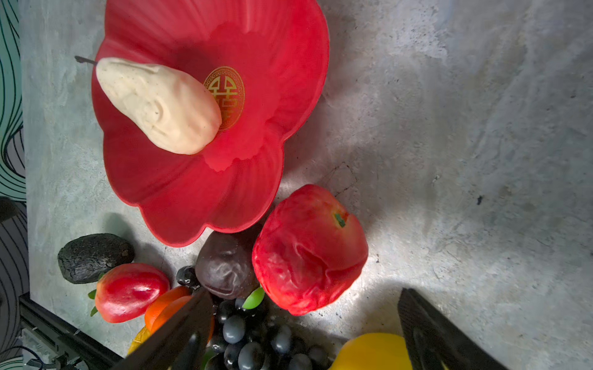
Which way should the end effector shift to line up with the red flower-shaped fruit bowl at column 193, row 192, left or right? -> left
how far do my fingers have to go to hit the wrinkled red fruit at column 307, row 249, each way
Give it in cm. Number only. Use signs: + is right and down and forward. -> (+0.3, -0.9, +2.0)
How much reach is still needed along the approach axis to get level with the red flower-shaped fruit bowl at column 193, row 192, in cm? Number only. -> 11.5
